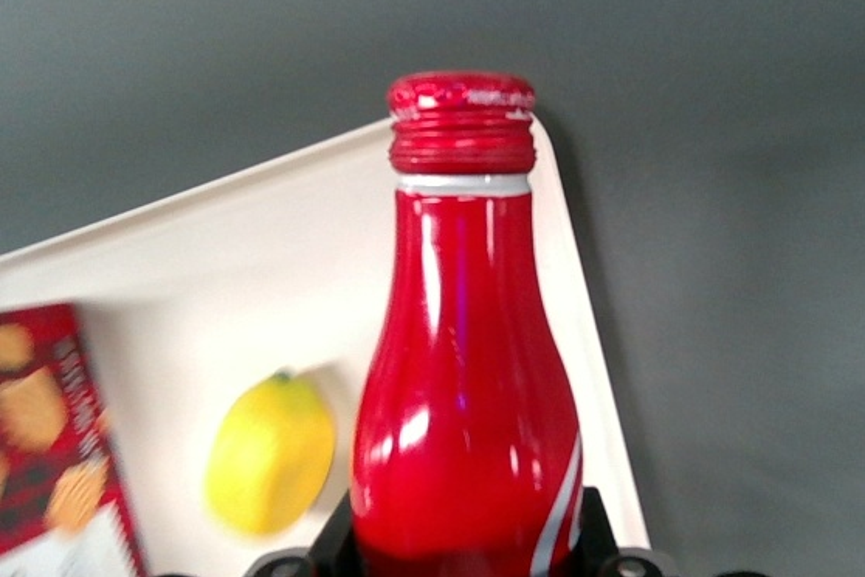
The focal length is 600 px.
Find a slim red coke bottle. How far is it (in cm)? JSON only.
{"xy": [467, 461], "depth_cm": 10.2}
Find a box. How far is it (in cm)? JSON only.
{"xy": [70, 554], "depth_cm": 30.0}
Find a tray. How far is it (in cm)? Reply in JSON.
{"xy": [250, 275], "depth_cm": 29.5}
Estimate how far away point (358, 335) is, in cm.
28.3
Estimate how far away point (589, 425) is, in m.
0.26
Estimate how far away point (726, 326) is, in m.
0.24
